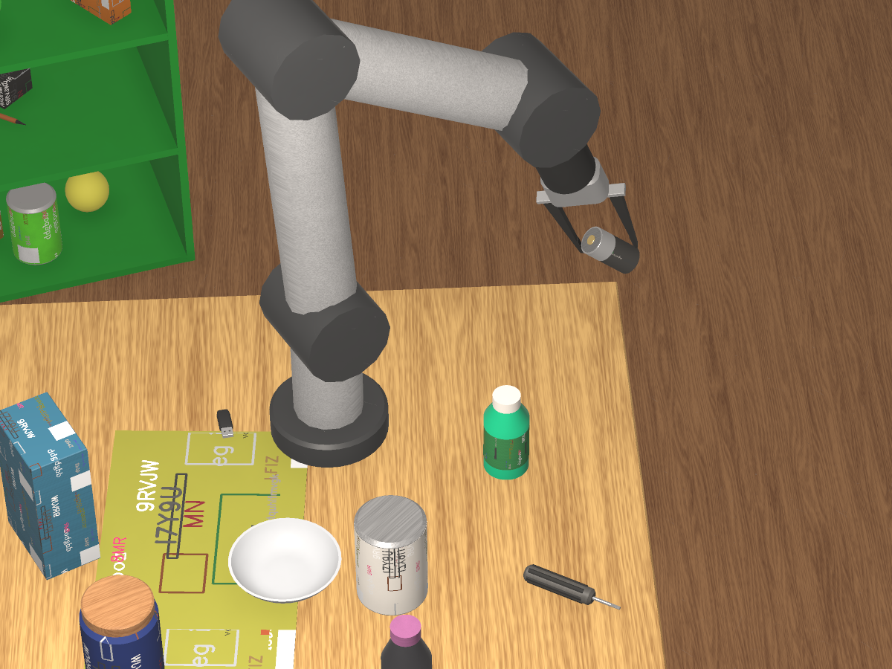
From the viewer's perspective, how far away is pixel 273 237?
15.661ft

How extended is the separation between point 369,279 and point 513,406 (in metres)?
1.399

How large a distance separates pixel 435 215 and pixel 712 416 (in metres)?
0.589

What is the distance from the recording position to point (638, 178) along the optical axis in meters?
4.866

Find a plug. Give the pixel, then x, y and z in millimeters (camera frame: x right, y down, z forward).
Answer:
(225,423), at (-241, 97, 3440)

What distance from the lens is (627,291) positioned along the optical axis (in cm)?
468.1

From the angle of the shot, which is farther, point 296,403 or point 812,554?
point 812,554

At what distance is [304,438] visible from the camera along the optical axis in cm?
338.3

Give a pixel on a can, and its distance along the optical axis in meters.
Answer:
(391, 554), 3.179 meters

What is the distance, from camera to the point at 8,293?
4669 mm

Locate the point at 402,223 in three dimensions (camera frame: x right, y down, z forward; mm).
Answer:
(-66, -169, 4795)

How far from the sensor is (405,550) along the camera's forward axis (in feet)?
10.433

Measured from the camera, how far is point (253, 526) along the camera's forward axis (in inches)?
129.98

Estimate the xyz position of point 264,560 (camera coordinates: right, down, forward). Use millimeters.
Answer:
(-190, 236, 3297)

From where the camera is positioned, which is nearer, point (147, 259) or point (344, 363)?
point (344, 363)

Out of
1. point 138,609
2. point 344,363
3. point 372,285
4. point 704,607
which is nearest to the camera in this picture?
point 138,609

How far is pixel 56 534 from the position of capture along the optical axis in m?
3.248

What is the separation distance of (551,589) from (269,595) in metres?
0.292

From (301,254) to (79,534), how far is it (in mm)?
375
